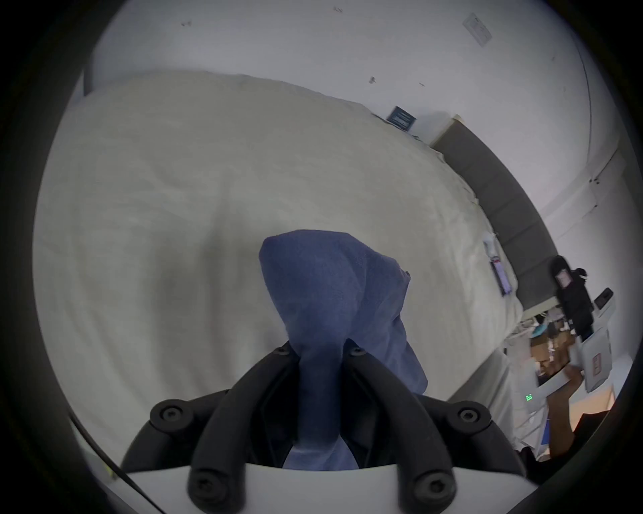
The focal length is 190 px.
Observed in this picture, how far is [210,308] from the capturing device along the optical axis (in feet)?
0.589

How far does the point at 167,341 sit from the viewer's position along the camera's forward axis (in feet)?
0.475

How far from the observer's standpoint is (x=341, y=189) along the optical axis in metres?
0.333

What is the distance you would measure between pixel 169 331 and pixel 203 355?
0.047 m

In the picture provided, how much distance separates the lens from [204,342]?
16.2cm

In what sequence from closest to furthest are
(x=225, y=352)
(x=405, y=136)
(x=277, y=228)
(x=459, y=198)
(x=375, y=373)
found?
(x=375, y=373), (x=225, y=352), (x=277, y=228), (x=459, y=198), (x=405, y=136)

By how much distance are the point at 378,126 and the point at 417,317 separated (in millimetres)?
749

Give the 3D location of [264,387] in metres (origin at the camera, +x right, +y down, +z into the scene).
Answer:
(-0.023, 0.051, 0.061)

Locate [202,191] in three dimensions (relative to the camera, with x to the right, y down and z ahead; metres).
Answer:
(-0.176, -0.097, 0.234)

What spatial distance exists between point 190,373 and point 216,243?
0.508 ft

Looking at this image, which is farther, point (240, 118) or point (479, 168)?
point (479, 168)

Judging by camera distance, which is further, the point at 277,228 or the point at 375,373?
the point at 277,228

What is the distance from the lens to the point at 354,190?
34.6 centimetres

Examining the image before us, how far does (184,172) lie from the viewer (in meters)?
0.235

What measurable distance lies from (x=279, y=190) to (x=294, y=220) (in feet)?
0.198

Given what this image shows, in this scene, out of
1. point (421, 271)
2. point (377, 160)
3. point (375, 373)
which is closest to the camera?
point (375, 373)

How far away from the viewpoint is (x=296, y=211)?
275mm

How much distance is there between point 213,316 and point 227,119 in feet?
1.447

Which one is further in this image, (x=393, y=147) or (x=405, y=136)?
(x=405, y=136)

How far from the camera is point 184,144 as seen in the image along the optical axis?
0.259 metres

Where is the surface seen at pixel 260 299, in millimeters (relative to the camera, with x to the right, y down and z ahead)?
(-69, 47, 203)

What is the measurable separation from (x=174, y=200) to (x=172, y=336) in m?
0.185

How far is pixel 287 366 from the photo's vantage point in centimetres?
7.9
